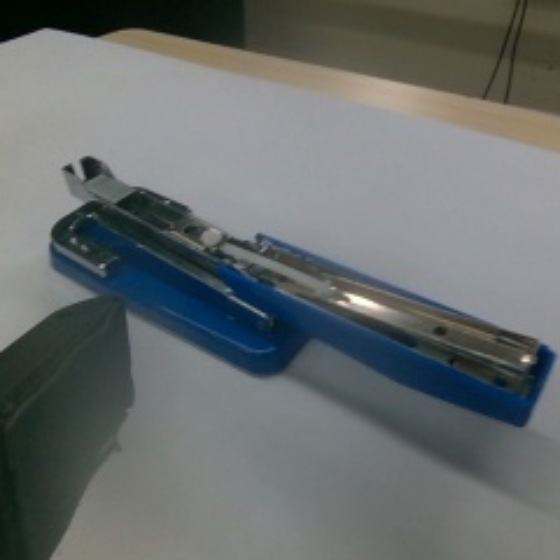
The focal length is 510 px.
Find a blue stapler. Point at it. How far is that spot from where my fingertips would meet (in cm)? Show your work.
Where the fingertips would meet: pixel (356, 308), depth ≈ 11.2 cm
Blue stapler: pixel (250, 297), depth ≈ 18.3 cm
Ahead = object depth - fingertip depth = 18.3 - 11.2 = 7.1 cm
Right of the fingertips ≈ -3.2 cm
Down from the fingertips ≈ 0.0 cm
Straight-line distance = √(ahead² + right² + down²) = √(7.1² + (-3.2)² + 0.0²) = 7.8 cm
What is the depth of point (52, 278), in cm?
22.9
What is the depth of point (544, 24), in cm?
120.5
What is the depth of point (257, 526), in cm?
14.6
